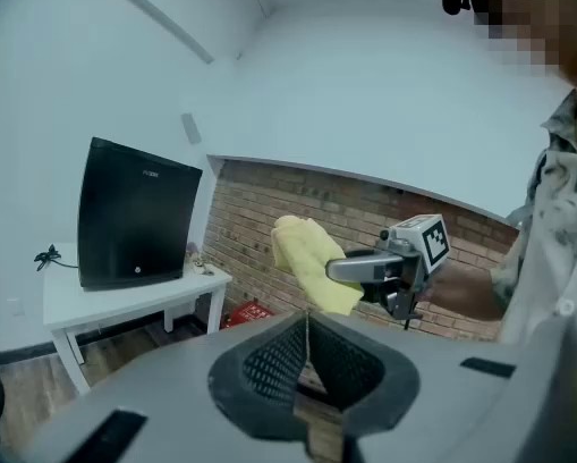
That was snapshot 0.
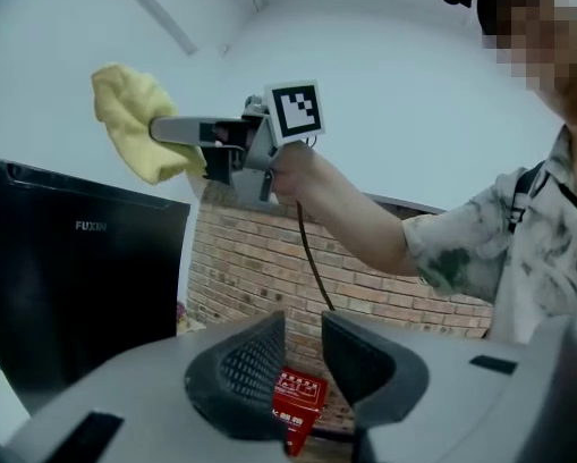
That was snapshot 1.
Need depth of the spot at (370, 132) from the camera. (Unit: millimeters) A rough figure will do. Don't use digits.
five hundred seventy-five millimetres
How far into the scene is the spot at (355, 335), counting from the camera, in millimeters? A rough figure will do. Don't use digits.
seventy-three millimetres
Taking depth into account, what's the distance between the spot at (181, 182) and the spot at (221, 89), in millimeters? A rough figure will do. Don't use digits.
six hundred millimetres
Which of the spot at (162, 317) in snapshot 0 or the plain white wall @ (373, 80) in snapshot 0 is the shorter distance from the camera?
the plain white wall @ (373, 80) in snapshot 0
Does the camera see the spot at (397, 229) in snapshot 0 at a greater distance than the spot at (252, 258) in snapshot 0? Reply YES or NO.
NO
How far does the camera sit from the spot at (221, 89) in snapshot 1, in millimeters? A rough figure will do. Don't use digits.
eight hundred fourteen millimetres
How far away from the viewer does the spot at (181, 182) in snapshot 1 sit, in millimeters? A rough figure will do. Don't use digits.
eight hundred forty millimetres
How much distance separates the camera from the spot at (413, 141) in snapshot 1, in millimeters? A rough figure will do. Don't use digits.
five hundred twenty-six millimetres
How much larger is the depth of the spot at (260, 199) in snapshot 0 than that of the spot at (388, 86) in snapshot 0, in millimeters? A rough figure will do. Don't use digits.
four hundred sixty-nine millimetres
